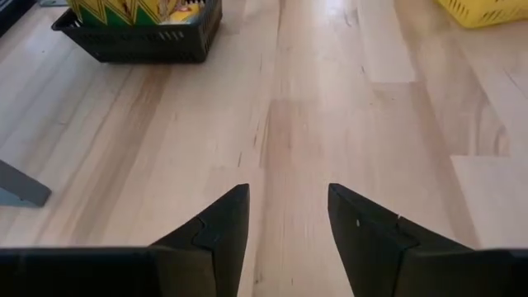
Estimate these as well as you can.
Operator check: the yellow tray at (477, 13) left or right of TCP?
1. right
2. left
1

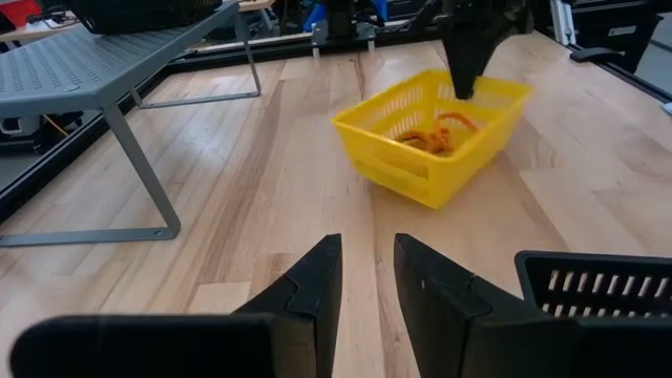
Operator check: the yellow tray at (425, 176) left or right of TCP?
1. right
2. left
1

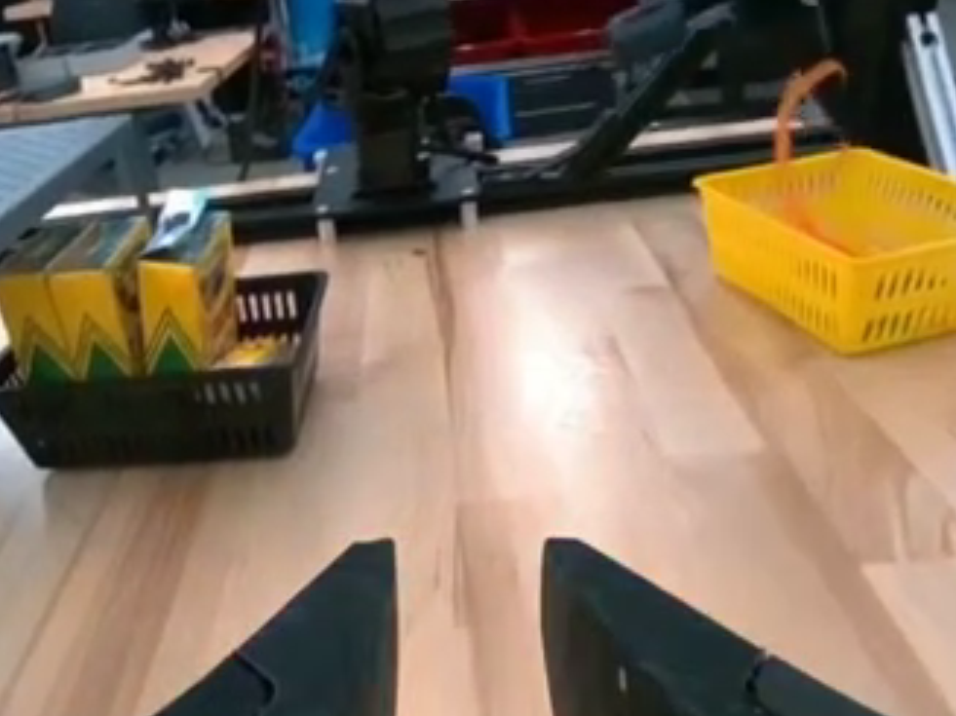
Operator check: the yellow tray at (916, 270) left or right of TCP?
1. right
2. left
1

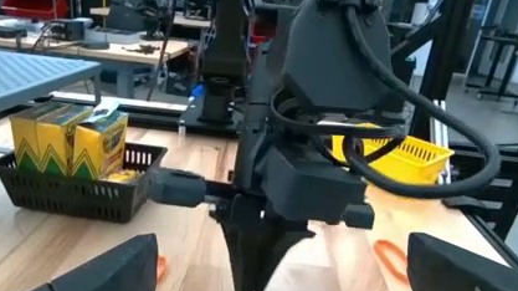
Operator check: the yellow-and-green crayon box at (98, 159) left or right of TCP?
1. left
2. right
1

